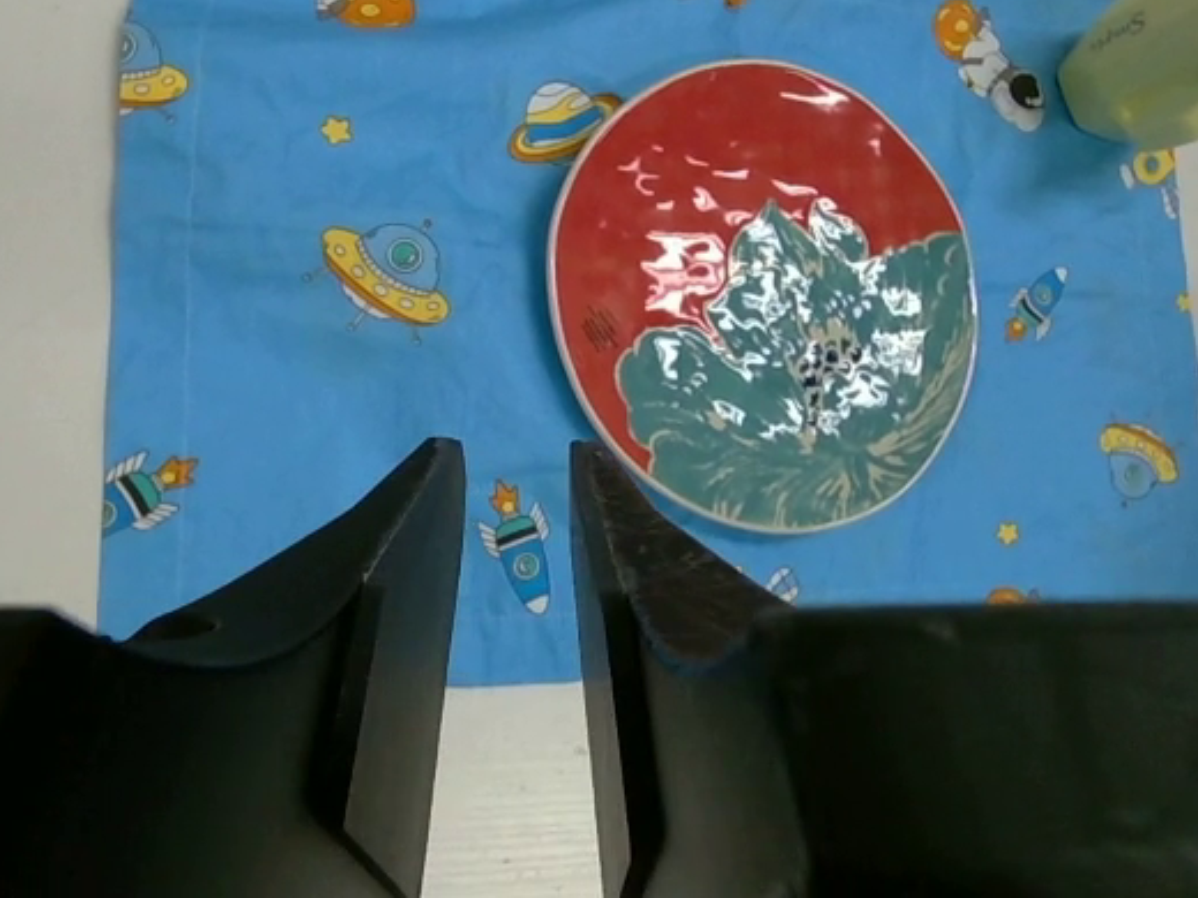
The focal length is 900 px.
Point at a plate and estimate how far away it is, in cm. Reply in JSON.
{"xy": [761, 277], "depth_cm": 41.7}
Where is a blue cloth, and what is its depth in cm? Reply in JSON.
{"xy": [305, 143], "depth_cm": 36.8}
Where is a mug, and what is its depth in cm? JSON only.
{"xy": [1176, 58], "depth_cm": 42.2}
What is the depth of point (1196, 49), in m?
0.41
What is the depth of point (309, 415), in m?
0.36
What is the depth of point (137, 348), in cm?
34.4
